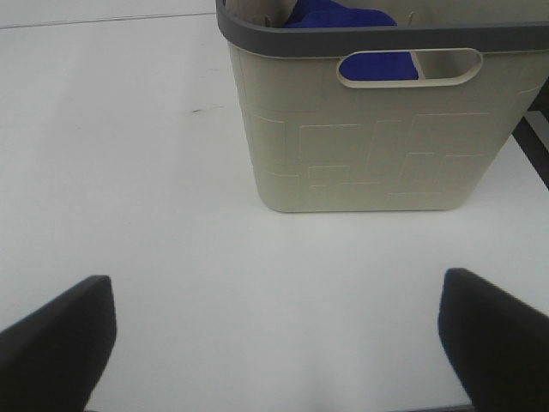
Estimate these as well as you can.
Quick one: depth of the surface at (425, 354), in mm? 344 millimetres
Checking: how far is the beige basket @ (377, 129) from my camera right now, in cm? 32.7 centimetres
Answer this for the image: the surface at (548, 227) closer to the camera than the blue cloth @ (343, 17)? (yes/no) yes
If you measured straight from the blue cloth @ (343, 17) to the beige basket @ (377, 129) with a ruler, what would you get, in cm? 28.3 centimetres
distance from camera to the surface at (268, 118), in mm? 320 millimetres
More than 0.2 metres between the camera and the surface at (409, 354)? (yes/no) yes
